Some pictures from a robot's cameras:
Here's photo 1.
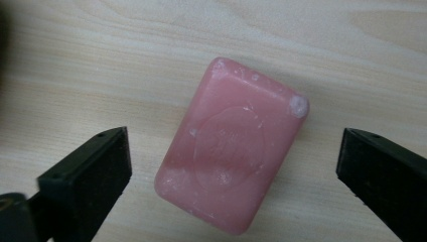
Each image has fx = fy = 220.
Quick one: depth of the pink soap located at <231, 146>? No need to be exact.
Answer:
The estimated depth of the pink soap located at <231, 146> from the camera is 10cm.
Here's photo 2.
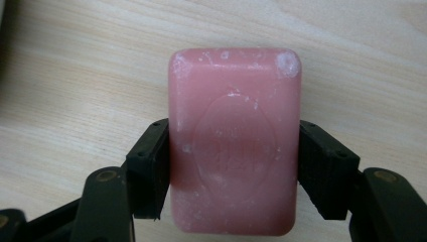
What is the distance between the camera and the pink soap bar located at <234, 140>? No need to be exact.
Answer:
The distance from the camera to the pink soap bar located at <234, 140> comes out to 8cm.
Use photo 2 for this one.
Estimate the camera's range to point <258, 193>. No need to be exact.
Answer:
Point <258, 193> appears at a camera distance of 8cm.
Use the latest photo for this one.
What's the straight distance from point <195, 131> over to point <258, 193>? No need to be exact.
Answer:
Measured in 3D, the distance from point <195, 131> to point <258, 193> is 3cm.
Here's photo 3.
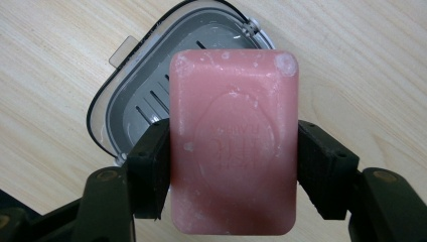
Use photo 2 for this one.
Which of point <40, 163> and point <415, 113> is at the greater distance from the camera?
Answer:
For point <40, 163> versus point <415, 113>, the deeper object is point <40, 163>.
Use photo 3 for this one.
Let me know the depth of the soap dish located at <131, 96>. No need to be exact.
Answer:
The photo places the soap dish located at <131, 96> at a depth of 17cm.
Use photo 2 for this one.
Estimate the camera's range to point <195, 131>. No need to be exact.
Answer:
The distance between the lens and point <195, 131> is 8cm.
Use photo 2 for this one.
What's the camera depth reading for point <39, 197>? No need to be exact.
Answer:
The depth of point <39, 197> is 15cm.
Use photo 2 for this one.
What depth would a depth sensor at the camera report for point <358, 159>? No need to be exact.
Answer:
The camera sees point <358, 159> at a depth of 7cm.
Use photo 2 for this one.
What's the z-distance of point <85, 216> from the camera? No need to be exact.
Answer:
Along the camera's viewing axis, point <85, 216> is 5cm out.
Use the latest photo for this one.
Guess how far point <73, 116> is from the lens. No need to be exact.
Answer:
Point <73, 116> is at a depth of 20cm.
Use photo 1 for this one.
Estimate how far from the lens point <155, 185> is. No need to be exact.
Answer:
The camera is separated from point <155, 185> by 11cm.
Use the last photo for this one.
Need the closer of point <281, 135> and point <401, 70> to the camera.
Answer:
Comparing point <281, 135> with point <401, 70>, the nearer to the camera is point <281, 135>.
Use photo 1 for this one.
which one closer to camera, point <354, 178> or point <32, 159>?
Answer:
Measured from the camera, the closer of point <354, 178> and point <32, 159> is point <354, 178>.
